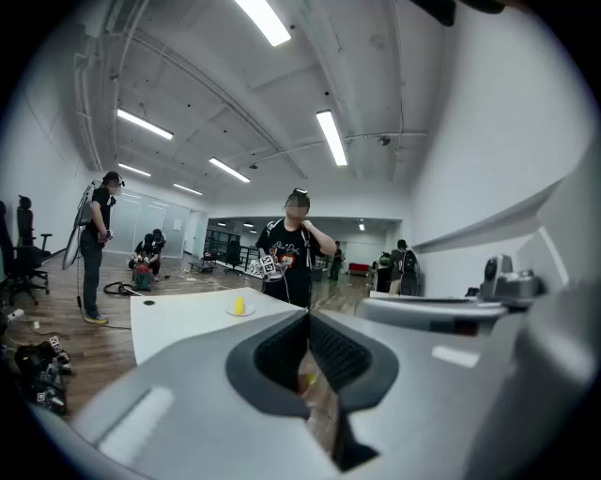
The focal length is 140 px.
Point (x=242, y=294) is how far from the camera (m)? 0.86 m.
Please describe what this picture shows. The picture shows a wide-angle view past a gripper of a large indoor room with a white table, several people and various pieces of equipment.
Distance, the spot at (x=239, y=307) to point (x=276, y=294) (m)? 0.36 m
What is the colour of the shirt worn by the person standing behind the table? The shirt is mainly black.
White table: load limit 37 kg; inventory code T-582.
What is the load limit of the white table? 37 kg.
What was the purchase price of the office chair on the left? The photo cannot show its price.
